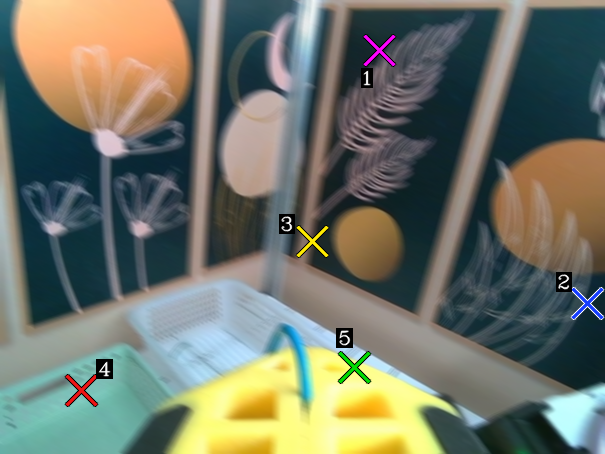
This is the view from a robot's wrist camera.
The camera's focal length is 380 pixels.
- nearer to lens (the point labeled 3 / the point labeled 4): the point labeled 4
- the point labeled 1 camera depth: 769 mm
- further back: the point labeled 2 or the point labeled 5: the point labeled 2
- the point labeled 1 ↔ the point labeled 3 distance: 472 mm
